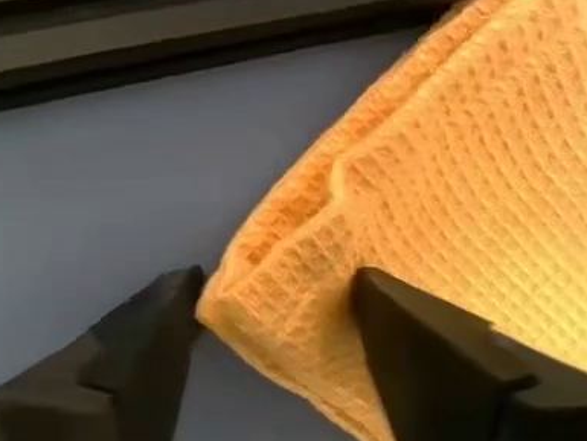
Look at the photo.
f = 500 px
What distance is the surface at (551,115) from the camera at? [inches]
4.8

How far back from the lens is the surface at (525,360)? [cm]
7.0

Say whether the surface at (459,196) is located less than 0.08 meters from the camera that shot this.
No

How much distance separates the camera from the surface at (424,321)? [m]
0.082

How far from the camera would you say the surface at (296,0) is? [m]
0.099

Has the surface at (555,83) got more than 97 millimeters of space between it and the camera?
Yes

